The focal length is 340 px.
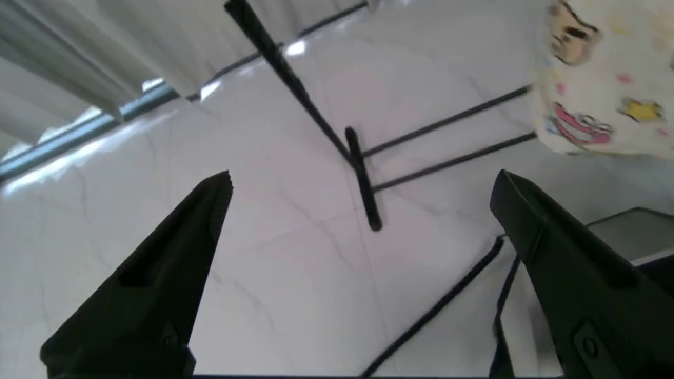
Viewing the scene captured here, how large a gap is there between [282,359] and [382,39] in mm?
1256

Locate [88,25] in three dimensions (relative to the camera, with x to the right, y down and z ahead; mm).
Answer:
(-944, -633, 1292)

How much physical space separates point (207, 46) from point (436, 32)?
3.232 feet

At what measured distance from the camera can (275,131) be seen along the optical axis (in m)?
1.414

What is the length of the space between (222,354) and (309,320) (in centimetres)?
32.6

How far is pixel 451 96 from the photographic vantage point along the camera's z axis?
1.200 m

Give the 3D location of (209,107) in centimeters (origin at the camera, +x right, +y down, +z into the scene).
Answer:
(-59.2, -39.0, 160.2)

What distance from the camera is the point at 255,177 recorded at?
4.466 feet

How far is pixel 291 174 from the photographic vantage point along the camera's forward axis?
130.8 centimetres

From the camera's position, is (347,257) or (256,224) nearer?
(347,257)

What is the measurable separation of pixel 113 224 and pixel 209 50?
90.8 cm

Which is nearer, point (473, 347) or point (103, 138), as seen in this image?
point (473, 347)

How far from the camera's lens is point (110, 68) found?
4.809ft

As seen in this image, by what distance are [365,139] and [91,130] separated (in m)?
1.470

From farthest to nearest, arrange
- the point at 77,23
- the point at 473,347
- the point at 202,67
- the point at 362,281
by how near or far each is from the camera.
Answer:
the point at 202,67, the point at 77,23, the point at 362,281, the point at 473,347

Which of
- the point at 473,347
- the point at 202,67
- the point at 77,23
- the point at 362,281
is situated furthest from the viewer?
the point at 202,67

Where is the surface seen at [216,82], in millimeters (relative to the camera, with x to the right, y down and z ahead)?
(-573, -523, 1646)

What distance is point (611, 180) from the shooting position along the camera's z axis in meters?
0.934

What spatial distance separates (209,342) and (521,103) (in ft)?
4.306

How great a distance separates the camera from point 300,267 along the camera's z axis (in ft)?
3.778

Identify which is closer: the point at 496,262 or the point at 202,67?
the point at 496,262

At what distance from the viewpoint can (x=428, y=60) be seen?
4.232 ft

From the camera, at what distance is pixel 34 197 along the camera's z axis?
1.813m
